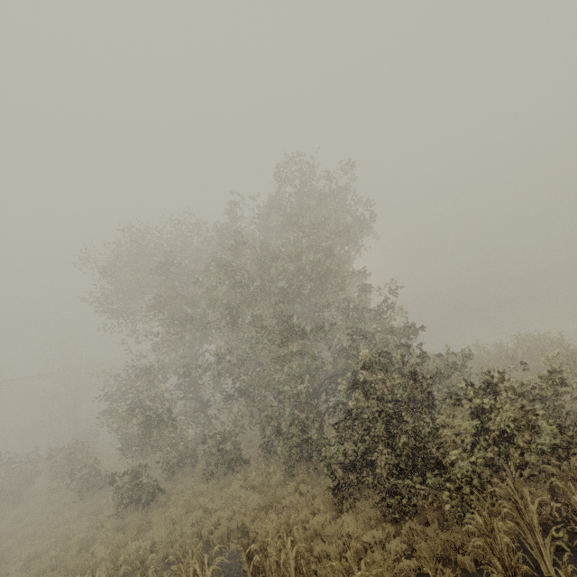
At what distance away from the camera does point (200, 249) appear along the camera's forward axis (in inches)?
789

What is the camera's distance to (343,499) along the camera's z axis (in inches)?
380

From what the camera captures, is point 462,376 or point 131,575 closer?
point 131,575

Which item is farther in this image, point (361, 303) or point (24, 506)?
point (24, 506)

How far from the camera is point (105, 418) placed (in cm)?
1891

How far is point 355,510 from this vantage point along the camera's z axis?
9109mm

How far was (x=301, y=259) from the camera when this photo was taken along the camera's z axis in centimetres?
1517

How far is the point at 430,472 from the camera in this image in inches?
306

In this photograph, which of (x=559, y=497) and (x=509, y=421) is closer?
(x=509, y=421)

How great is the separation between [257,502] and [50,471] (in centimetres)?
2012

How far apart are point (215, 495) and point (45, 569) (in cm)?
658

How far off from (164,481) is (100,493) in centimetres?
484

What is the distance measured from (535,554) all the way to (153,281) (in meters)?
20.2

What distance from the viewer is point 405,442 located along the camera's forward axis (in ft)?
25.8

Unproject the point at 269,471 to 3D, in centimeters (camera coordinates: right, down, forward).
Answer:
(-87, 818, 1293)

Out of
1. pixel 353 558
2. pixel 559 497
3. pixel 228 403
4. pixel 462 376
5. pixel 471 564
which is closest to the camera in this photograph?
pixel 353 558

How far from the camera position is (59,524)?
1561 cm

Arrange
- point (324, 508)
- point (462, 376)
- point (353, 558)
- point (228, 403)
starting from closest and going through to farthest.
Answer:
point (353, 558) → point (324, 508) → point (462, 376) → point (228, 403)

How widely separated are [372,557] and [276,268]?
10917 mm

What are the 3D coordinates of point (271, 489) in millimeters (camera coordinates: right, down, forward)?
(-704, 8507, 12180)
